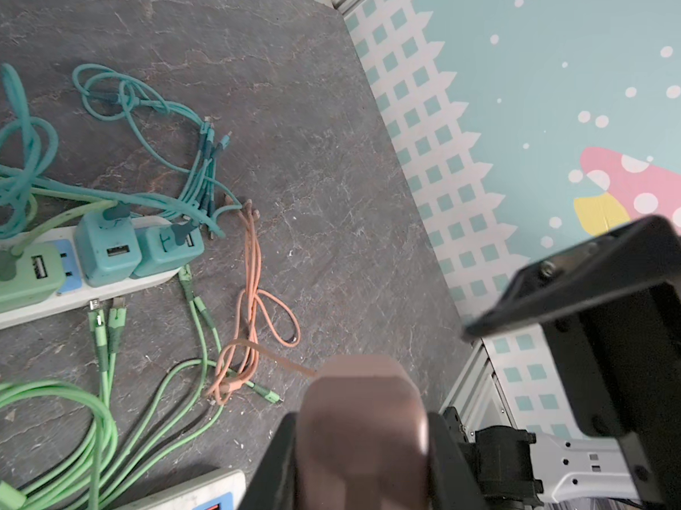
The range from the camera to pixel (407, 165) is 31.8 inches.
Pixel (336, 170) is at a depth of 23.1 inches.
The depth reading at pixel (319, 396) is 3.2 inches.
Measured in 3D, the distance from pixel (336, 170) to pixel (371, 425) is 21.0 inches.
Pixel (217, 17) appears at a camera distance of 18.9 inches.
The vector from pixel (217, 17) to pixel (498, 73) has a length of 19.0 inches.
